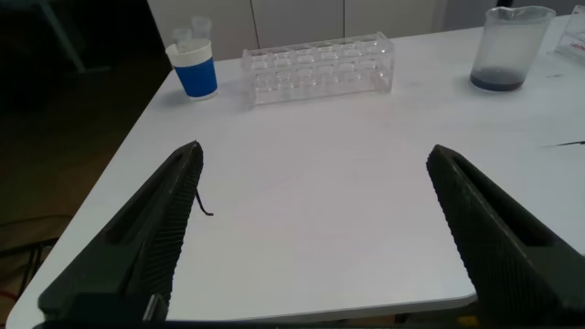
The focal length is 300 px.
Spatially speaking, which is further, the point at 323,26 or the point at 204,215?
the point at 323,26

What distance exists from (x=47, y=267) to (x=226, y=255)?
0.189m

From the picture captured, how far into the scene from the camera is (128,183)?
1.272 feet

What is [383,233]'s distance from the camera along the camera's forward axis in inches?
11.28

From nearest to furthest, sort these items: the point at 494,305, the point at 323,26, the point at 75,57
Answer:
the point at 494,305 < the point at 323,26 < the point at 75,57

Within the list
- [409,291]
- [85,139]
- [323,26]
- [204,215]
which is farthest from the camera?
[85,139]

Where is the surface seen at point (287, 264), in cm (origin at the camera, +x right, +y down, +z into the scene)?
(0.0, 9.4, 27.4)

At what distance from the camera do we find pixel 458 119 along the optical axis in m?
0.409

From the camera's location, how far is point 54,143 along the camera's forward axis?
6.583ft

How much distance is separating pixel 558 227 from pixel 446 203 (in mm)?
260

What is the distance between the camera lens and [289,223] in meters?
0.309

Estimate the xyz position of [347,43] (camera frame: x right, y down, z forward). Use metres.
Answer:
(0.102, -0.201, 0.493)

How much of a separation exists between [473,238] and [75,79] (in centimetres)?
356.8

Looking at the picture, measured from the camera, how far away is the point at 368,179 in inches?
13.46

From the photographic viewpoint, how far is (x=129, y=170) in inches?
16.07

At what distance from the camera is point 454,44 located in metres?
0.601

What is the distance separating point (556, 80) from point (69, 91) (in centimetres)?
327.5

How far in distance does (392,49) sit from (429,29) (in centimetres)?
81.5

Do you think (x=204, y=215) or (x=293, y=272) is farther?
(x=204, y=215)

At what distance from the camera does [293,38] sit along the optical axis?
1.362 m

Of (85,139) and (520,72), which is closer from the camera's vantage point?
(520,72)

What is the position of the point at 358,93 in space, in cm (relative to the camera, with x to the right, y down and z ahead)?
(12.0, -11.6, 49.3)

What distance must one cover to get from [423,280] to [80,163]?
2.079 metres
